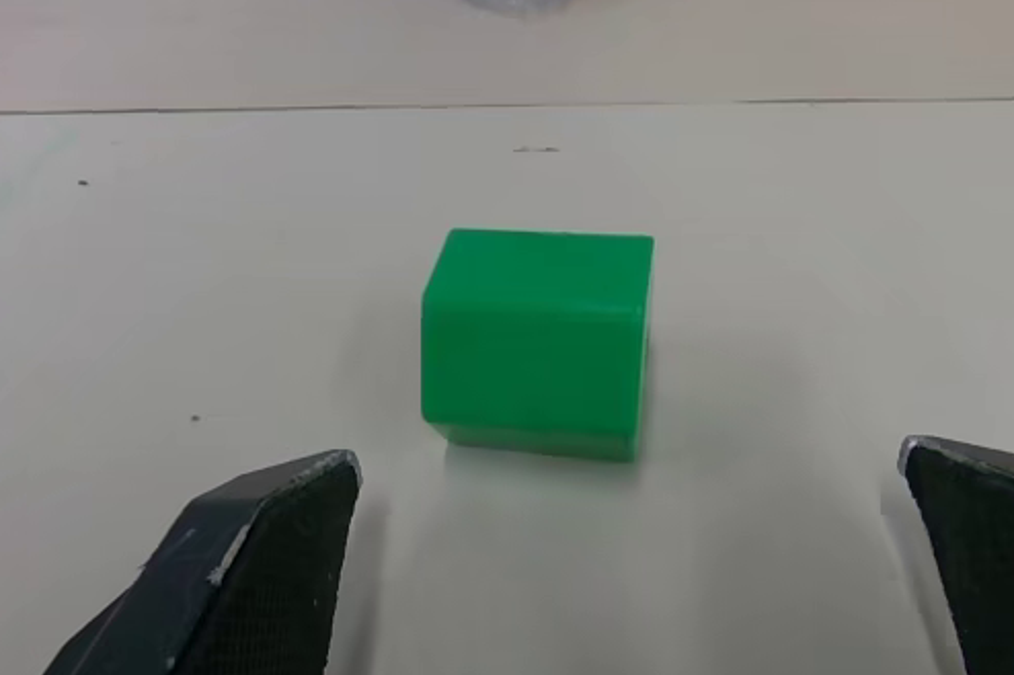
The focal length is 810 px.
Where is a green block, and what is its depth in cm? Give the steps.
Position in the image: (536, 314)
Edge pixels: (423, 335), (644, 349)
Size in the image = √((644 − 423)² + (349 − 335)²) = 221 px
Actual size ≈ 2.9 cm
Depth = focal length × actual size / size in the image = 810 × 2.9 / 221 = 10.6 cm
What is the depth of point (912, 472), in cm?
9.6
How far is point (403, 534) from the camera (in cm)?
11.2
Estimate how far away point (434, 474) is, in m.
0.118
